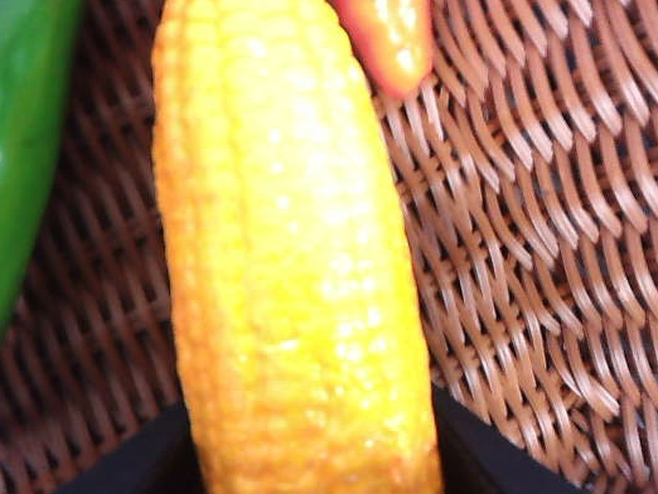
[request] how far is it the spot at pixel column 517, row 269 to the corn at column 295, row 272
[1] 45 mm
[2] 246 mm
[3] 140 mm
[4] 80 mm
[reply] [4]
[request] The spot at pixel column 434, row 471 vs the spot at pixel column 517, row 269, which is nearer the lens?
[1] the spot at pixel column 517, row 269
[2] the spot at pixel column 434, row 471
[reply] [2]
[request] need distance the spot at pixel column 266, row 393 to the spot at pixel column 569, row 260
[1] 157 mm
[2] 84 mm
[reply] [2]
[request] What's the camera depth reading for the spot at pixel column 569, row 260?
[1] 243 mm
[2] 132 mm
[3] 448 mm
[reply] [2]
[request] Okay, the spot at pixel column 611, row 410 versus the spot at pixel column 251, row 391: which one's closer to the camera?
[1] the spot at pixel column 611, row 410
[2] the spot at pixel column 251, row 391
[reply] [2]
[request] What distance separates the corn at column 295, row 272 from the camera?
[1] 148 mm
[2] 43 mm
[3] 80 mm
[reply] [3]
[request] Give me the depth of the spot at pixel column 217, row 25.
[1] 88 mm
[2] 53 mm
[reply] [1]
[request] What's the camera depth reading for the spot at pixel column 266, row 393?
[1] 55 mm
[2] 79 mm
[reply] [2]
